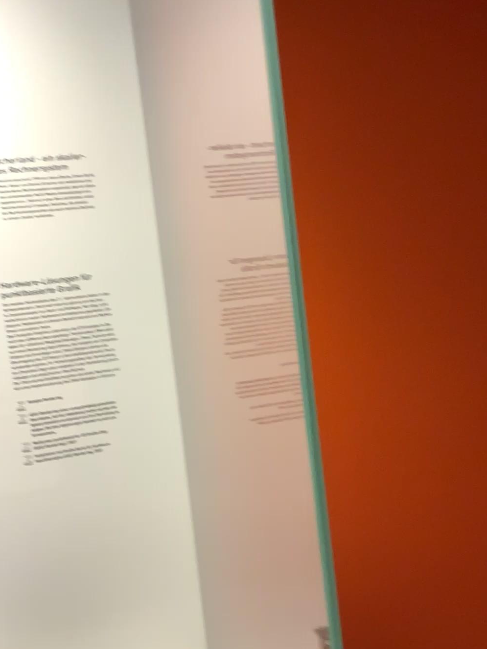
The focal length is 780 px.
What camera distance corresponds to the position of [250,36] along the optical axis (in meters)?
0.67

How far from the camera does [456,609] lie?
3.98ft

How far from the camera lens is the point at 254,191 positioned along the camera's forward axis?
692mm

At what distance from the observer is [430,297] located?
1.17 metres

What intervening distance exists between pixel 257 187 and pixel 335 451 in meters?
0.56

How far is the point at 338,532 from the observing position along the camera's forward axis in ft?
3.76

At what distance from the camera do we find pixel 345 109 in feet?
3.68

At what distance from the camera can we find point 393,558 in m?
1.18

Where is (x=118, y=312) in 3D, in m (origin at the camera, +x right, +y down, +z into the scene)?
(-0.11, -0.01, 0.71)

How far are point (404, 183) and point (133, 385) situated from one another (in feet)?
1.96

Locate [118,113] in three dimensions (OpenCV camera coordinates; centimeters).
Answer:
(-12, -21, 76)

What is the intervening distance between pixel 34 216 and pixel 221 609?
468mm

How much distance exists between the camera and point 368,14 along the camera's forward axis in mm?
1125

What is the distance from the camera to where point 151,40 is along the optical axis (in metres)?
0.77

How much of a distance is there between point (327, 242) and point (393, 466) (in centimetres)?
35

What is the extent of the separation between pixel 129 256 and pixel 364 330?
0.51m

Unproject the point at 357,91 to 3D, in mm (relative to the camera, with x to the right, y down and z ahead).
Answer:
(165, -338, 1125)

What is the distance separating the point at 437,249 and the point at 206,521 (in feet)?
1.94
